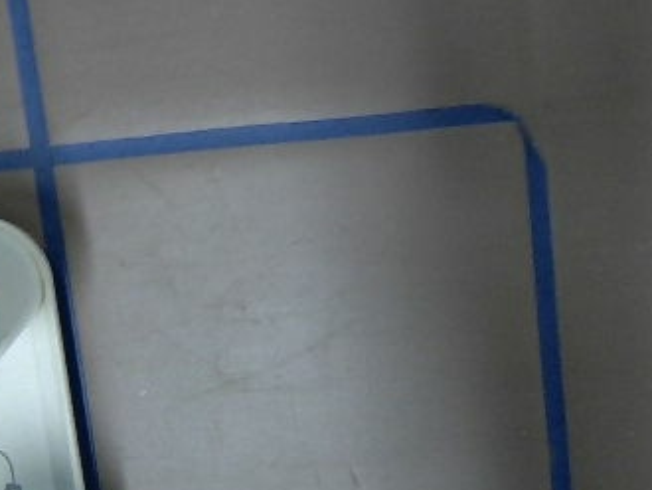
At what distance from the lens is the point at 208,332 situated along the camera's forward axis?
18.30 inches

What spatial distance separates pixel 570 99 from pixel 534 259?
0.261 ft

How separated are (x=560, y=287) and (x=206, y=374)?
0.182 meters

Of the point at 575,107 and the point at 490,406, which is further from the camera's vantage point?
the point at 490,406

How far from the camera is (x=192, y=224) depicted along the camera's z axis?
0.455 meters

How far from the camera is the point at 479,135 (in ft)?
1.441

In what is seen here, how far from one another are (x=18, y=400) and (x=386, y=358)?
188 millimetres

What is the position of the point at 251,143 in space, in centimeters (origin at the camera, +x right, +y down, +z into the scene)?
(-3.6, -5.0, 44.6)

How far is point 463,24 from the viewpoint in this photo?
1.411 ft

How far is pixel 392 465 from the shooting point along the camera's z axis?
18.58 inches

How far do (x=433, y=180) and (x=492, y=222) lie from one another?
0.117 feet

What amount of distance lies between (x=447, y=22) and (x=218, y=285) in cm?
17.1

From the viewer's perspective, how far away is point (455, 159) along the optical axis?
1.449 ft

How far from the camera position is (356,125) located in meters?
0.442

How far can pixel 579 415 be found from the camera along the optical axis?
1.515 feet

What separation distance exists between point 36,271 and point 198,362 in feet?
0.298

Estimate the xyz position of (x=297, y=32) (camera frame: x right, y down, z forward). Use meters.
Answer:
(-0.014, -0.102, 0.435)

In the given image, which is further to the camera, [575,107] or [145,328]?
[145,328]

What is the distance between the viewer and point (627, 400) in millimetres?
459

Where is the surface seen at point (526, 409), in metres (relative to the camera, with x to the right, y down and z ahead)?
(0.101, 0.083, 0.463)
